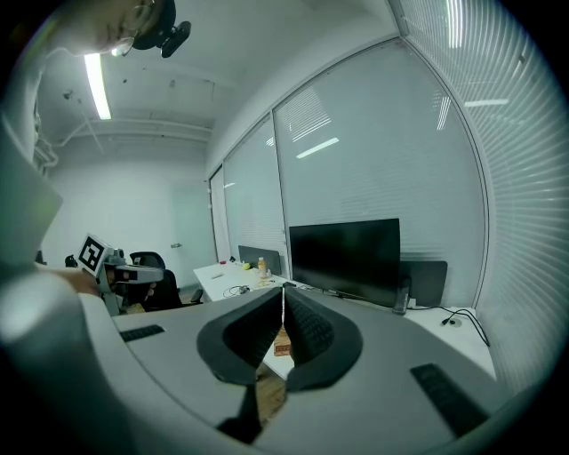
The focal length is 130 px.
What's the depth of the surface at 237,126 in this frame? Roughly is fine. Say it as you would aloud.
One hundred sixty-two centimetres.

What depth does the camera see the surface at 213,174 at? Roughly is fine. Say it as you would aloud.
Two hundred forty-seven centimetres.

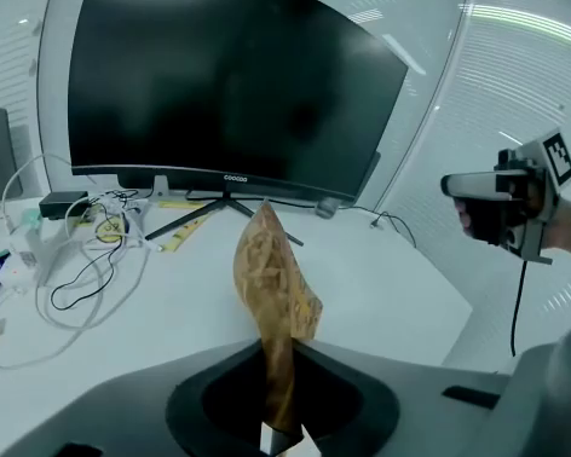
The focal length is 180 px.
What's the depth of the surface at 415,132 in this frame? Roughly is fine. Say it as you would aloud.
Sixty-nine centimetres.

What depth does the camera see the surface at 307,253 at? Roughly is fine. Say it as you would aloud.
Forty centimetres.

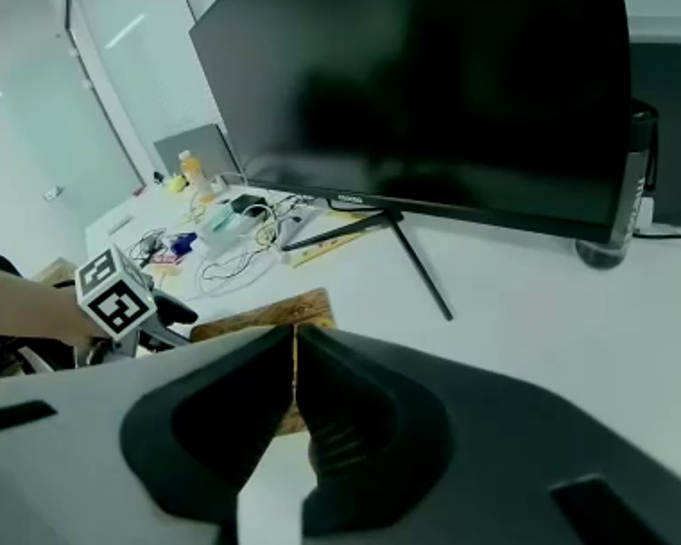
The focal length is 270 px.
What's the depth of the surface at 124,271 in this frame? Roughly is fine. Say it as you would aloud.
Twenty-four centimetres.

What depth does the camera see the surface at 249,203 at? Roughly is fine. Say it as you would aloud.
Fifty-nine centimetres.

